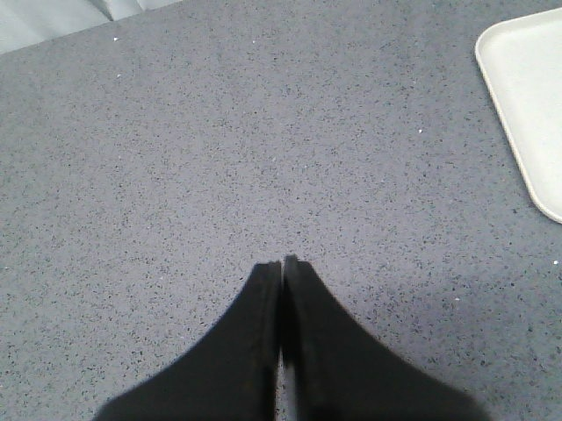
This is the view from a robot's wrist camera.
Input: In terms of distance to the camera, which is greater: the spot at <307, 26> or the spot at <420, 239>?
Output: That would be the spot at <307, 26>.
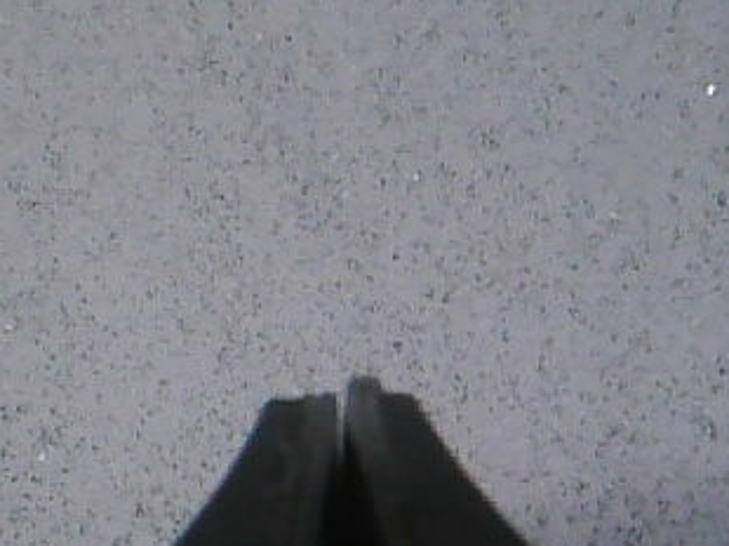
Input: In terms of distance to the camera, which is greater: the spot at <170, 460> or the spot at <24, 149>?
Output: That would be the spot at <24, 149>.
